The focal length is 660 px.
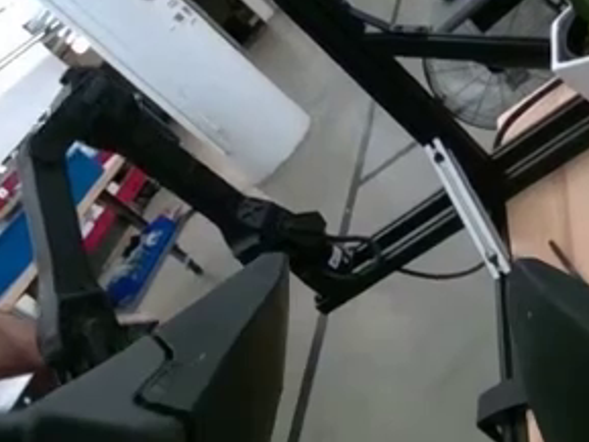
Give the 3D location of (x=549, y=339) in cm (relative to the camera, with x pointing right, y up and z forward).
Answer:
(3.4, -1.6, 8.8)

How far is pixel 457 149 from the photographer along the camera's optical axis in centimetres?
68.0

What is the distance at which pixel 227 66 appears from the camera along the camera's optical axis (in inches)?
173.65

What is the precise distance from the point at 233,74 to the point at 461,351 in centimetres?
288.2

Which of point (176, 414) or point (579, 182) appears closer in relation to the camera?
point (176, 414)

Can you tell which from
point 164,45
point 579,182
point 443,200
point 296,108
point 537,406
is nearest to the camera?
point 537,406

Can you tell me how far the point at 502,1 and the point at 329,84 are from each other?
4.302 metres

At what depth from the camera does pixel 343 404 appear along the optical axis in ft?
7.879

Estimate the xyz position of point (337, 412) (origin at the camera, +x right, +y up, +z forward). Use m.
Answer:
(0.158, -0.676, 2.408)

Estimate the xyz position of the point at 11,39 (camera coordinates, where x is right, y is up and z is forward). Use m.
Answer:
(-2.080, 1.344, 4.918)

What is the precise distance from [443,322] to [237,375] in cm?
228.1

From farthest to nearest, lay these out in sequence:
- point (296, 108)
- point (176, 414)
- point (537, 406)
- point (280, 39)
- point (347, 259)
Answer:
point (280, 39)
point (296, 108)
point (347, 259)
point (537, 406)
point (176, 414)

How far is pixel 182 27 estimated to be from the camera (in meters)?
4.281

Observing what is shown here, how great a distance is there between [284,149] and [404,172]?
1612mm

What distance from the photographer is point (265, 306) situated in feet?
0.290

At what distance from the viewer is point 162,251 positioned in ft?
14.236

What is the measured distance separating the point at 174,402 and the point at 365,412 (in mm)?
2308

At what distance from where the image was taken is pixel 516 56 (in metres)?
0.604

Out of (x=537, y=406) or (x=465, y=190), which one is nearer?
(x=537, y=406)

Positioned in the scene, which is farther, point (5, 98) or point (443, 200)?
point (5, 98)

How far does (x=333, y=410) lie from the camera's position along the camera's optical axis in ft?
8.013

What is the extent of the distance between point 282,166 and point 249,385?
4743mm

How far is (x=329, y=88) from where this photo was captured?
521.0 centimetres
